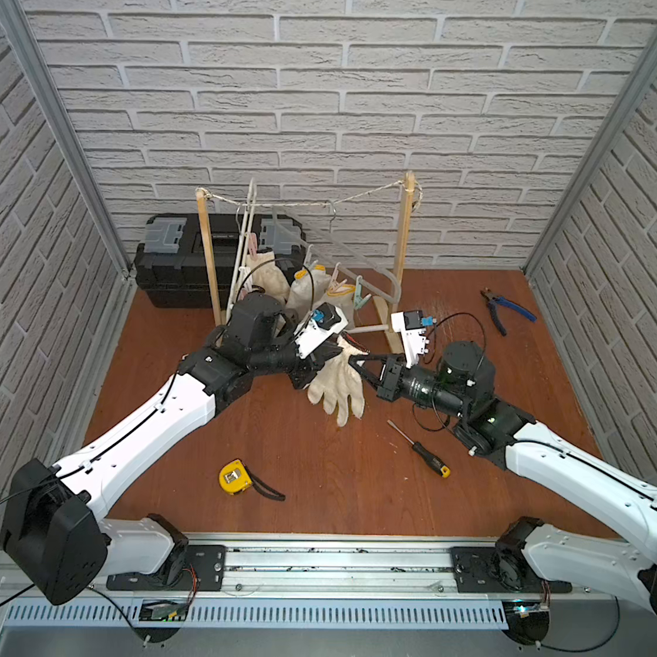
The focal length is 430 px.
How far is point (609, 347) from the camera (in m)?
0.94
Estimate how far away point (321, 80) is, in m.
0.87
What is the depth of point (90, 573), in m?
0.44
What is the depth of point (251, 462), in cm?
88.0
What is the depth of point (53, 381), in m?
0.93
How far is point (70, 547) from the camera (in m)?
0.39
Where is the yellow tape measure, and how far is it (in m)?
(235, 476), 0.832 m
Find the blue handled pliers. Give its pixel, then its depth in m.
(494, 301), 1.147 m
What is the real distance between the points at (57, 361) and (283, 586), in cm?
66.5
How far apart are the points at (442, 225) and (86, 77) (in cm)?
90.5
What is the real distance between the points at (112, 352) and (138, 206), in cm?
38.6
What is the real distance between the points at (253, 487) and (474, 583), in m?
0.43
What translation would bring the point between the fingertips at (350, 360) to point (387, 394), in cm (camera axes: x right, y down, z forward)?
4.9, 4.3, -8.3
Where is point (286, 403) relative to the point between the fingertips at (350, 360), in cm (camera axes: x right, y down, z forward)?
-12.2, 12.5, 22.3
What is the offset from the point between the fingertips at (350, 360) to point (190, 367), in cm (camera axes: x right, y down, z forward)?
-22.7, -1.3, -18.3
